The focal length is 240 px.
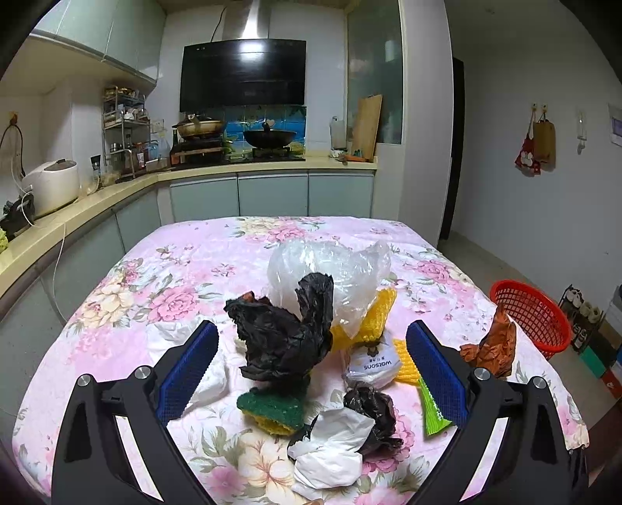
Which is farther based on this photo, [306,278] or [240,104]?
[240,104]

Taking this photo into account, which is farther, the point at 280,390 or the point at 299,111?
the point at 299,111

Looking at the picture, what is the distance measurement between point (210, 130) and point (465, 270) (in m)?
2.137

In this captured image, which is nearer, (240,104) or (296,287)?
(296,287)

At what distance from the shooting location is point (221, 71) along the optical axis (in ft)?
3.703

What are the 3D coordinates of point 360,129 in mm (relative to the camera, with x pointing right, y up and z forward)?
(304, 781, 1290)

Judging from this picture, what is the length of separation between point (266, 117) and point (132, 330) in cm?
164.0

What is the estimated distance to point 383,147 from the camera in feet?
3.705

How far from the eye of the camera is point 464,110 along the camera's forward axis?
1.725 meters

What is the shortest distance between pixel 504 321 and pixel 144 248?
566mm

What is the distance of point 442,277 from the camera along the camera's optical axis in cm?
35.1

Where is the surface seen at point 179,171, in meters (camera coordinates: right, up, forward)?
(-0.653, 0.434, 1.017)

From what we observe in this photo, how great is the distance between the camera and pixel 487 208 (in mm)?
1813

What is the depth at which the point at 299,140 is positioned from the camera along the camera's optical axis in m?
1.588

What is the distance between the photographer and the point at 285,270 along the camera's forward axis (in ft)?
0.589

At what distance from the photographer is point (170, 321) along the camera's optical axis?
0.837 ft

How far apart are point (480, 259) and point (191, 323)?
8.051ft

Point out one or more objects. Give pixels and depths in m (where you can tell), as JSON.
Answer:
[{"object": "basket", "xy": [529, 315]}, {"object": "sponge", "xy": [272, 406], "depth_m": 0.143}, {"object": "floral worktop", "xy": [163, 272], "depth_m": 0.345}, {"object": "plastic bag", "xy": [334, 272], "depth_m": 0.176}, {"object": "crumpled bag", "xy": [284, 334], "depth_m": 0.138}]
